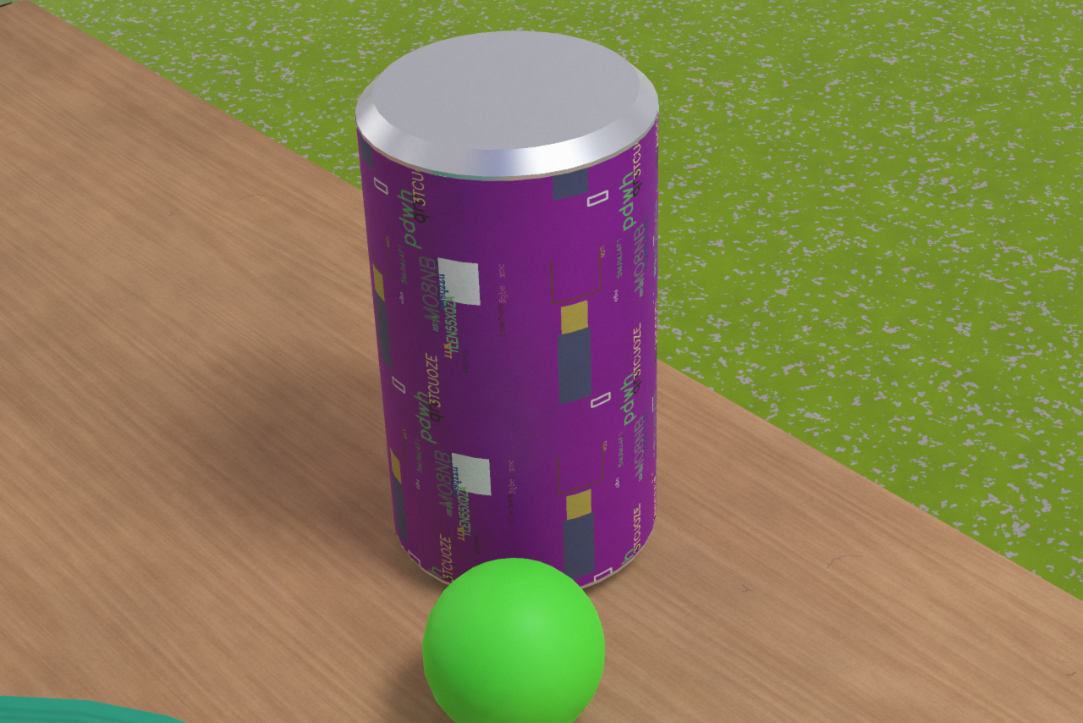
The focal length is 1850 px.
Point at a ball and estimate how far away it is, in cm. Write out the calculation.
Location: (514, 645)
Edges: (423, 640), (604, 640)
Apparent size = 604 - 423 = 181 px
True size ~ 3.9 cm
Depth = focal length * true size / apparent size = 1850 * 3.9 / 181 = 39.9 cm
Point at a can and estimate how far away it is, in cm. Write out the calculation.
Location: (515, 300)
Edges: (374, 308), (657, 310)
Apparent size = sqrt((657 - 374)**2 + (310 - 308)**2) = 283 px
True size ~ 6.4 cm
Depth = focal length * true size / apparent size = 1850 * 6.4 / 283 = 41.8 cm
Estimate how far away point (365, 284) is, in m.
0.567
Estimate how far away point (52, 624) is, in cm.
44.3
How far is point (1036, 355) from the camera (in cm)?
198.0
